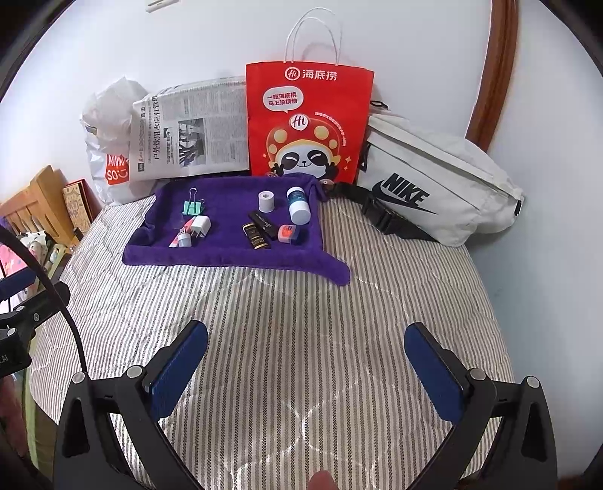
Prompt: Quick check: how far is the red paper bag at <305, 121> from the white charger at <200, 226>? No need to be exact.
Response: About 11 inches

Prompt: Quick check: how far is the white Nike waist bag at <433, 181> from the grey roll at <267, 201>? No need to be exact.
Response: About 12 inches

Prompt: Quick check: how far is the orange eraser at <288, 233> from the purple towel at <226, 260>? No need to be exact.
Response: About 4 inches

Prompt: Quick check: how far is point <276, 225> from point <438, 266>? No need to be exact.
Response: About 12 inches

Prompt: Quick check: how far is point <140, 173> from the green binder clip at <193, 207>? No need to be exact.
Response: About 5 inches

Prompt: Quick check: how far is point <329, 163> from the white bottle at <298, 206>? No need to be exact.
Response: About 5 inches

